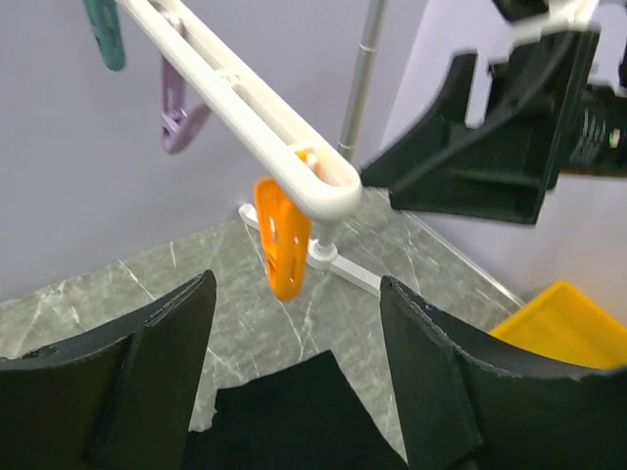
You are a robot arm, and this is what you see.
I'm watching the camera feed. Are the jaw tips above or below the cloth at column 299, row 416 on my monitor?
above
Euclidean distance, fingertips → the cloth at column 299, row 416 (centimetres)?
around 42.7 centimetres
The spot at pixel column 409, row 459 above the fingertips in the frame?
nope
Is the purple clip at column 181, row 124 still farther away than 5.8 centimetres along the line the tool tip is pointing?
yep
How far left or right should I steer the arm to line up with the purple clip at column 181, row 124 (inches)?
left by 2.7 inches
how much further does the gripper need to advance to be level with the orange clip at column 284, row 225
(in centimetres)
around 2.7 centimetres
